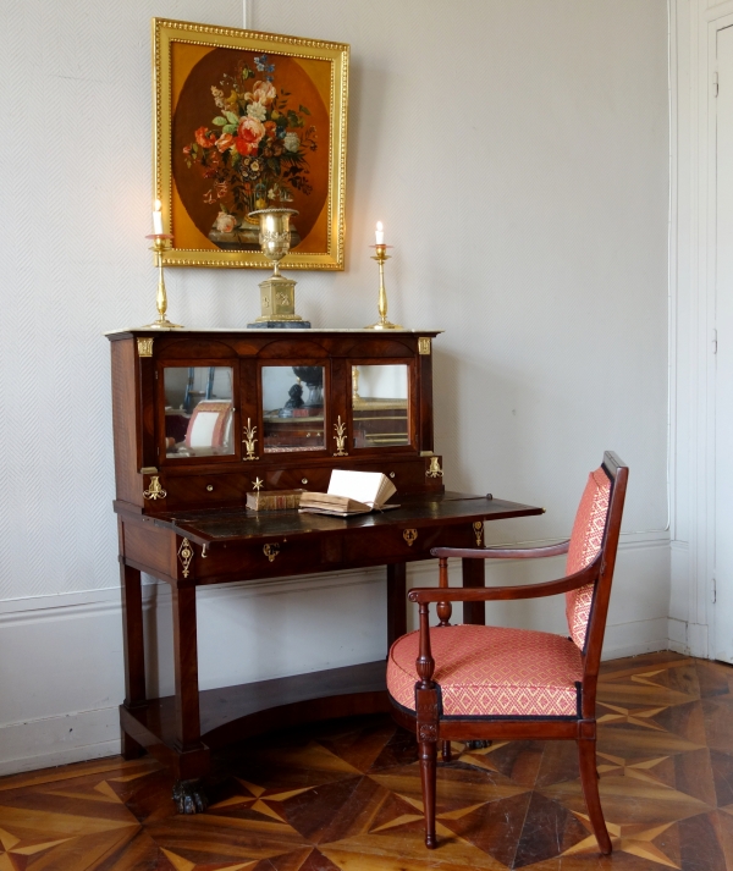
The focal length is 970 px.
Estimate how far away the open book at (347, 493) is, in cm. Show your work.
Edges: (302, 492), (390, 497)
Actual span ≈ 30.0 cm
Apparent span = sqrt((390 - 302)^2 + (497 - 492)^2) = 88 px
Depth = focal length * actual span / apparent span = 970 * 30.0 / 88 = 330.7 cm
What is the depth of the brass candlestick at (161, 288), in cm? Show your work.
Edges: (164, 233), (165, 329)
Actual span ≈ 33.6 cm
Apparent span = sqrt((165 - 164)^2 + (329 - 233)^2) = 96 px
Depth = focal length * actual span / apparent span = 970 * 33.6 / 96 = 339.5 cm
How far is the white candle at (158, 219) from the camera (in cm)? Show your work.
Edges: (156, 199), (158, 235)
Actual span ≈ 12.7 cm
Apparent span = sqrt((158 - 156)^2 + (235 - 199)^2) = 36 px
Depth = focal length * actual span / apparent span = 970 * 12.7 / 36 = 342.2 cm
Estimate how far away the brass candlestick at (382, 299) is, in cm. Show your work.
Edges: (383, 244), (383, 329)
Actual span ≈ 33.6 cm
Apparent span = 329 - 244 = 85 px
Depth = focal length * actual span / apparent span = 970 * 33.6 / 85 = 383.4 cm
